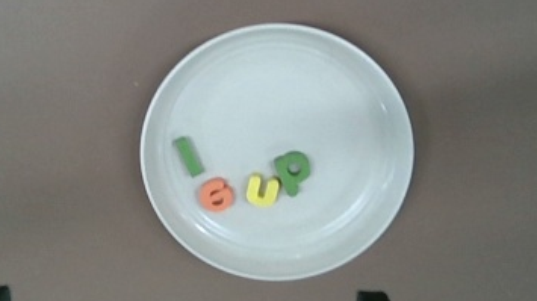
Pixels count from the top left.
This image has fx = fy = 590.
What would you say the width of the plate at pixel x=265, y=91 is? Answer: Just about 19.7 cm.
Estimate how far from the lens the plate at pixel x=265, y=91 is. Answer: I'd say 43.3 cm.
